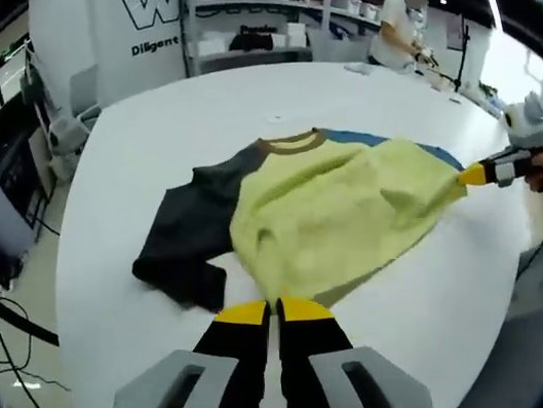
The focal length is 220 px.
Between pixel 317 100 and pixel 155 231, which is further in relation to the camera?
pixel 317 100

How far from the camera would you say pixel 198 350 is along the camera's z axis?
6.2 cm

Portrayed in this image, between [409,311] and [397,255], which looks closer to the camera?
[409,311]

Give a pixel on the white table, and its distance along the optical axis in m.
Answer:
(142, 140), 0.411 m

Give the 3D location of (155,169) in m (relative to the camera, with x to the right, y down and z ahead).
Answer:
(-0.200, -0.060, 0.335)

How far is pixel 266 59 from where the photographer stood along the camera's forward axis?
2.244 meters

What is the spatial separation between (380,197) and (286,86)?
0.545 metres

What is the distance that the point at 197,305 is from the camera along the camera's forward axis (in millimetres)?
190

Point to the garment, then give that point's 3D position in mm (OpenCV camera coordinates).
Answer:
(316,212), at (49, 9, 233)

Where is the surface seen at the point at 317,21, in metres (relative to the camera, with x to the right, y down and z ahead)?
(0.659, -2.566, 2.215)

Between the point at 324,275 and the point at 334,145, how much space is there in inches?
9.72

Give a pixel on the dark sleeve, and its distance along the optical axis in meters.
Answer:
(183,237), 0.228 meters

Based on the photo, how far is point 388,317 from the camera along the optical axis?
177 mm

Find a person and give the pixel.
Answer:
[395,27]

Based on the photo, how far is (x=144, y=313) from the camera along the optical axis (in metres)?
0.177

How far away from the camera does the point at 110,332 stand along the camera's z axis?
6.07 inches

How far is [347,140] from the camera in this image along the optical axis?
388 millimetres

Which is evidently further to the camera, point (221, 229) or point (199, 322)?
point (221, 229)

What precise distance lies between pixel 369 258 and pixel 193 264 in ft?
0.611

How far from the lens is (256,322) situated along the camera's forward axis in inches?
3.34

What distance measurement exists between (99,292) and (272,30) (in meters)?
3.079
